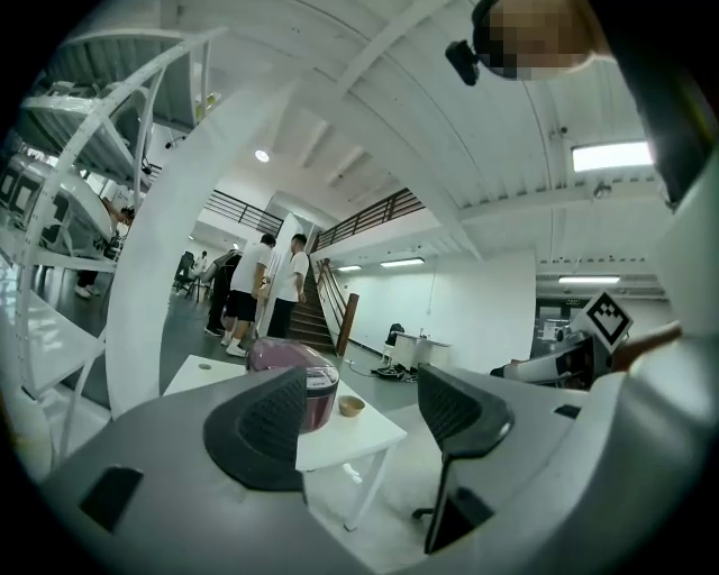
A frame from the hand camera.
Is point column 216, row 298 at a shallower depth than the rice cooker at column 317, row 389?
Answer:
No.
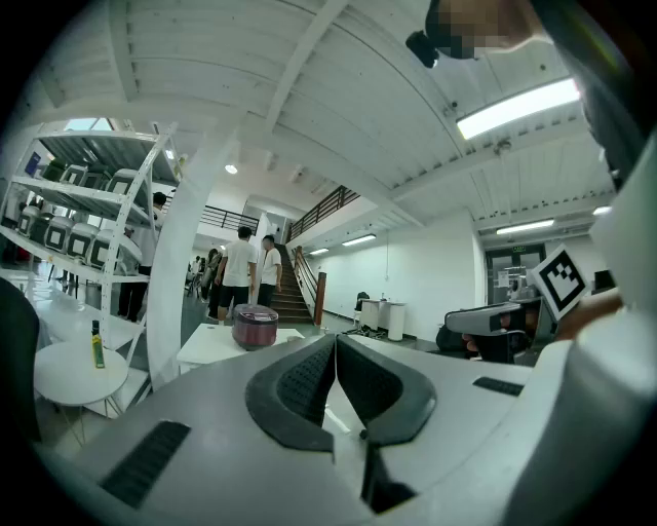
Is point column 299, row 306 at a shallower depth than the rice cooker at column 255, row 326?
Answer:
No.
